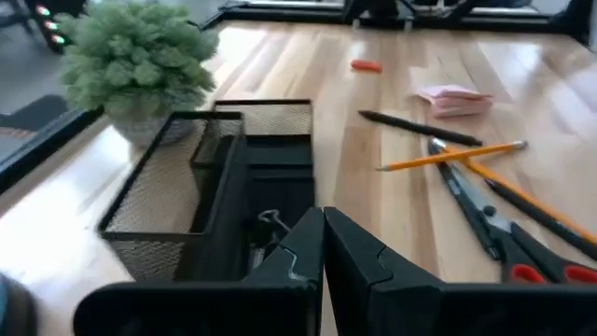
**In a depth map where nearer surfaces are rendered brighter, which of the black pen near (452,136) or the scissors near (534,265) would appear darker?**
the black pen

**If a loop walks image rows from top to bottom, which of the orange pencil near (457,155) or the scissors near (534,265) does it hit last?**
the scissors

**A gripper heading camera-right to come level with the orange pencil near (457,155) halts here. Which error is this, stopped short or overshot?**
stopped short

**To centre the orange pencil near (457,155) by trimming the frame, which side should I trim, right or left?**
left

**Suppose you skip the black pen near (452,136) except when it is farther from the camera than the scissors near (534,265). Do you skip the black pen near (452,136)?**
no

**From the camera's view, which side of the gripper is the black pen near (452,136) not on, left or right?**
left

